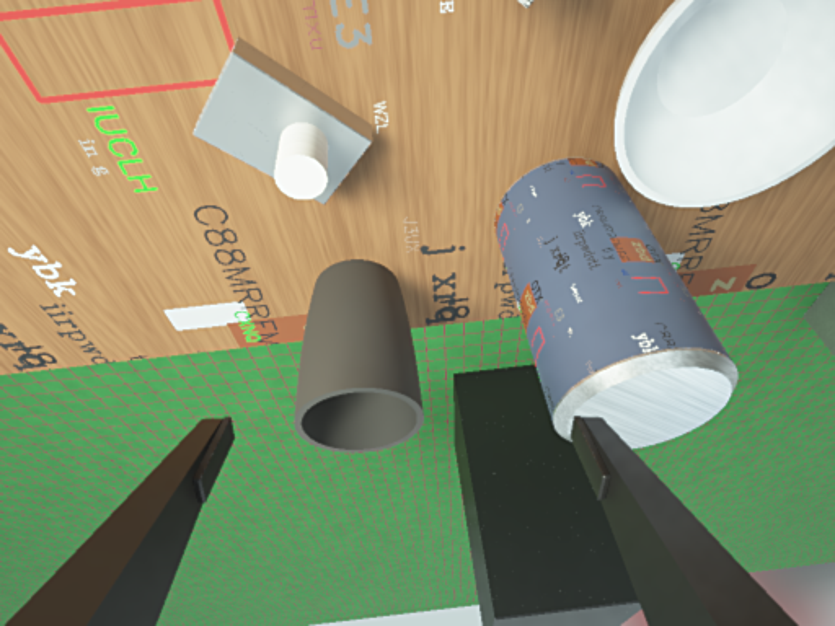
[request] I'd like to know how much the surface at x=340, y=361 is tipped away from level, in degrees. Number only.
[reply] 89
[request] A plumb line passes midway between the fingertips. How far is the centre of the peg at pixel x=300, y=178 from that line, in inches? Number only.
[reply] 1.5
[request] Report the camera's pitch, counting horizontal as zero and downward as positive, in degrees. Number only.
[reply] 41
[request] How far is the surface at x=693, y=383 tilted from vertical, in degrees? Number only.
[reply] 90
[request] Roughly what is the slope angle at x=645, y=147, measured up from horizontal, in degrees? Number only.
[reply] 49
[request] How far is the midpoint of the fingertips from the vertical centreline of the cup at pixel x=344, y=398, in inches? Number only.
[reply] 3.3
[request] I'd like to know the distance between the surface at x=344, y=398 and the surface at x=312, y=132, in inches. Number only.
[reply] 5.6
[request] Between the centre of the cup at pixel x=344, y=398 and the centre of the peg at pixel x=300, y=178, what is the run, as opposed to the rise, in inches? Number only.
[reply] 4.1
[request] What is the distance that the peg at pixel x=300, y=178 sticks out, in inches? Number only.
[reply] 0.9
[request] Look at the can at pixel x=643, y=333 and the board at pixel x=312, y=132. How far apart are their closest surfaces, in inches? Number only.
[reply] 2.9
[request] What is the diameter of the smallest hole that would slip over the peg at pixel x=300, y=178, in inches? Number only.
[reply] 0.8
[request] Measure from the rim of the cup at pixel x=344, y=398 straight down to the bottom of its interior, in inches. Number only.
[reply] 3.1
